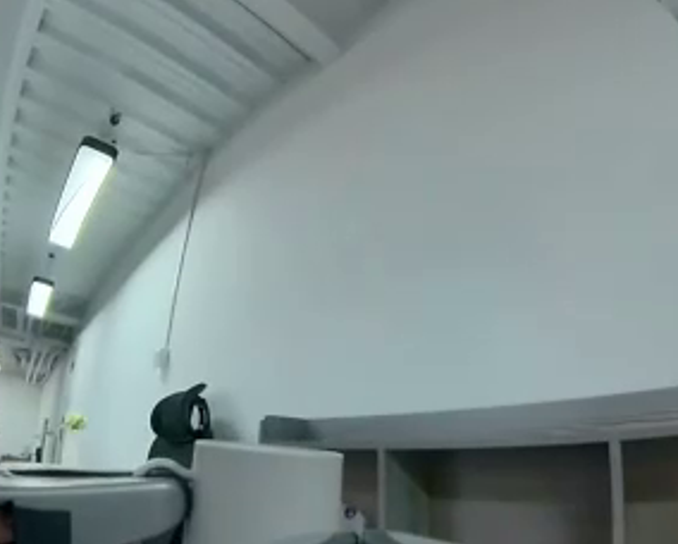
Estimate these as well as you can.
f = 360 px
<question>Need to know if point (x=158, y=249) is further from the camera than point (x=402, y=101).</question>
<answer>Yes.</answer>
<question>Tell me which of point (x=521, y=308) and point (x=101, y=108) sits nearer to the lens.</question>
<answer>Point (x=521, y=308).</answer>
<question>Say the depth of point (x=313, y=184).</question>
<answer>113.8 cm.</answer>
